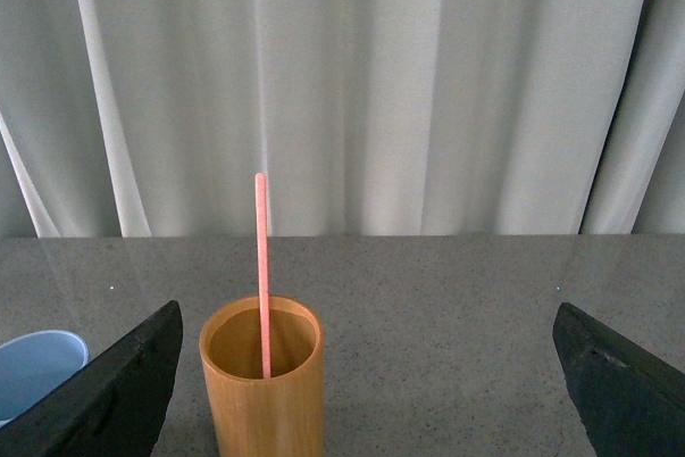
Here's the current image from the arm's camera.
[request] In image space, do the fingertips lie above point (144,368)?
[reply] Yes
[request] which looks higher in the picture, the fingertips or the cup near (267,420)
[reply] The fingertips
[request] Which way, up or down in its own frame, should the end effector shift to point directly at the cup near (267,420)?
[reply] Down
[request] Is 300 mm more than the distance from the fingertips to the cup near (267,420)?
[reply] Yes
